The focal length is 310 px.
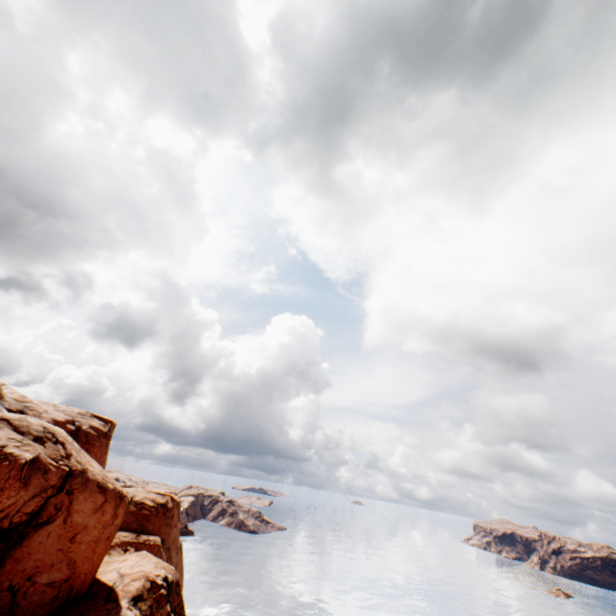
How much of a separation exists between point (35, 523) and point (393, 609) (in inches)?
3313

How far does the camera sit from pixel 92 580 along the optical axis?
27.4 m

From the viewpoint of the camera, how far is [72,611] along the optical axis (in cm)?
2361

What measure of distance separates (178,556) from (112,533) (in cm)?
2710

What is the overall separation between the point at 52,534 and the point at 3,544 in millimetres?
2978

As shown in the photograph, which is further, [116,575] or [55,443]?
[116,575]

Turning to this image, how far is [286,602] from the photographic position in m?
67.3

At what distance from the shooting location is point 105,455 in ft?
118

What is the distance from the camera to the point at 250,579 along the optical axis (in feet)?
251

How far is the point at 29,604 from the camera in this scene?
71.8 feet

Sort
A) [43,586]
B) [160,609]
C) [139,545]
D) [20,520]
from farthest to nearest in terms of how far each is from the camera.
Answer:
[139,545] → [160,609] → [43,586] → [20,520]

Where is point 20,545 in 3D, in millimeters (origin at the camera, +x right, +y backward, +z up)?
(-20478, -21953, -16911)

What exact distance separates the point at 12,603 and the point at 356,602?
78.9m

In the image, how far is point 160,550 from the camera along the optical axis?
4075 centimetres

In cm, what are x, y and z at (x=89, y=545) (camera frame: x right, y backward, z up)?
(-1830, -2573, -1982)

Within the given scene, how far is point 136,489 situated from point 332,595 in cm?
5967

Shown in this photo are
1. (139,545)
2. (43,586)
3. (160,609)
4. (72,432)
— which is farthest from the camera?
(139,545)

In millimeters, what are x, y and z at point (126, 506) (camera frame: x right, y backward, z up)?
(-17589, -29859, -19269)

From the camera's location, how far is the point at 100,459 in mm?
34719

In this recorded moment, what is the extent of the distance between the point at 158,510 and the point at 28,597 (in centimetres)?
2463

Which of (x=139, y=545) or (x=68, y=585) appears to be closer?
(x=68, y=585)

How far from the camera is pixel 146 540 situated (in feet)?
132

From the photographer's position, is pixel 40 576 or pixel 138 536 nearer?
pixel 40 576
